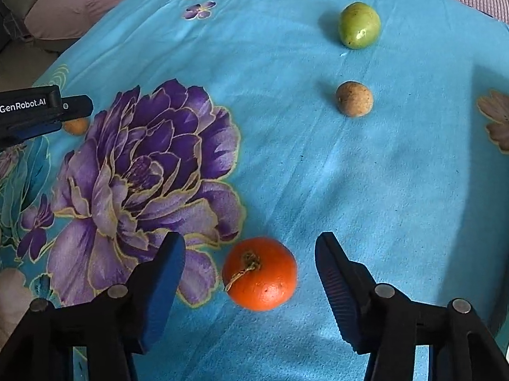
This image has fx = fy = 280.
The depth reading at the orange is 11.0 centimetres.
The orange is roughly 3.3 centimetres across.
